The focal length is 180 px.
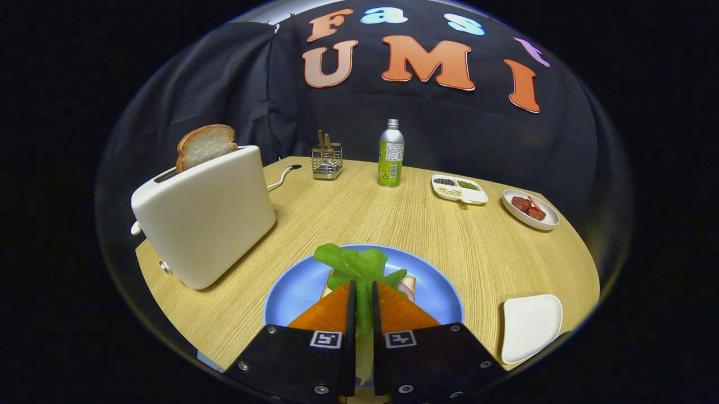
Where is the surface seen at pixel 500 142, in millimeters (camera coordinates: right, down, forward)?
(533, -303, 528)

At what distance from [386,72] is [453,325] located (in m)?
0.840

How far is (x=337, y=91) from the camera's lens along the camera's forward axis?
655 millimetres

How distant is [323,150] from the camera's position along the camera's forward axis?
1.537ft

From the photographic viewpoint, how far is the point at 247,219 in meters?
0.231

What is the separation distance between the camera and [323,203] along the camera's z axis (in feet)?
1.328

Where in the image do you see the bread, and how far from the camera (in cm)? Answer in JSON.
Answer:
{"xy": [408, 283], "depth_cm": 19.2}

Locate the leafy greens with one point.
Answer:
(355,264)

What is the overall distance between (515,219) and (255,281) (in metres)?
0.565

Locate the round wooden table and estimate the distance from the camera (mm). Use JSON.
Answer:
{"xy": [394, 219], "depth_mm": 357}

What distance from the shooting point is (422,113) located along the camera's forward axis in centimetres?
59.4

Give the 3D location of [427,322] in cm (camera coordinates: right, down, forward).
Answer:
(3.5, 7.2, 7.9)

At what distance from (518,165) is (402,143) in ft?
1.803

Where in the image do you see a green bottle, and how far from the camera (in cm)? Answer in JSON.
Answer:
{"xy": [390, 154], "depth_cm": 44.3}

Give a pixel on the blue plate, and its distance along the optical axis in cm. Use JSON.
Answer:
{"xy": [297, 289], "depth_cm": 17.7}

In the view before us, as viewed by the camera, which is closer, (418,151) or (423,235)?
(423,235)

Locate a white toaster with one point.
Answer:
[205, 216]

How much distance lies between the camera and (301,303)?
0.537ft

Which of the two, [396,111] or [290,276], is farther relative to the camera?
[396,111]

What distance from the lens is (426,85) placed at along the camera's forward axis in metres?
0.517

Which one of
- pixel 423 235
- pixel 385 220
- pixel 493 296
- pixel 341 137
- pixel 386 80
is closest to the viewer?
pixel 493 296

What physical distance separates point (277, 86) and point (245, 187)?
0.925m

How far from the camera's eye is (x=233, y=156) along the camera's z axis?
17.8 cm
